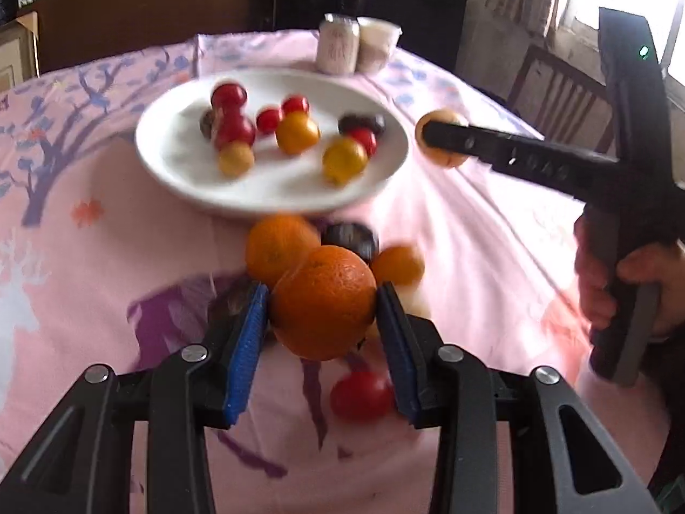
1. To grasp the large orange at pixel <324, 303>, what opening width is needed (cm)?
4.1cm wide.
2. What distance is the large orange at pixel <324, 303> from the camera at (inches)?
It's roughly 4.2in from the lens.
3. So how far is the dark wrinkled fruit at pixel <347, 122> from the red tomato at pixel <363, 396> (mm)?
My estimate is 247mm.
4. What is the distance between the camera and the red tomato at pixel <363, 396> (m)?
The red tomato at pixel <363, 396> sits about 0.144m away.
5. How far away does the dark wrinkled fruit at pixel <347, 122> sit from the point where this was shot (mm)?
317mm, roughly.
